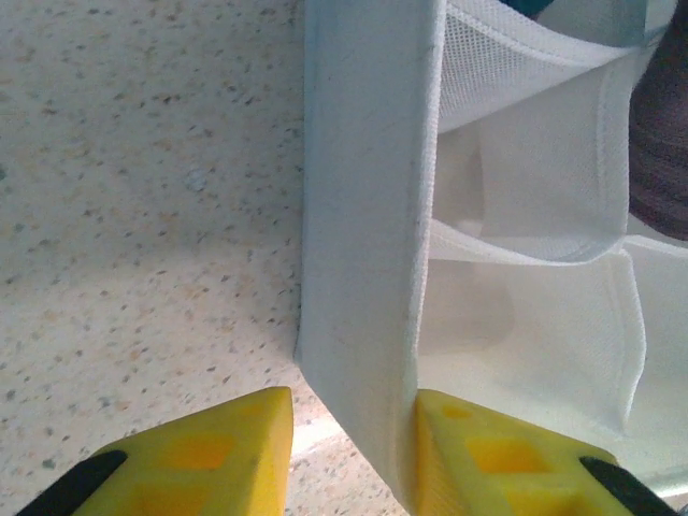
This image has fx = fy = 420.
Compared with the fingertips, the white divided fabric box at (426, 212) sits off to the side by 1.3 cm right.
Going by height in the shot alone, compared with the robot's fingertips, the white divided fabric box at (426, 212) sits higher.
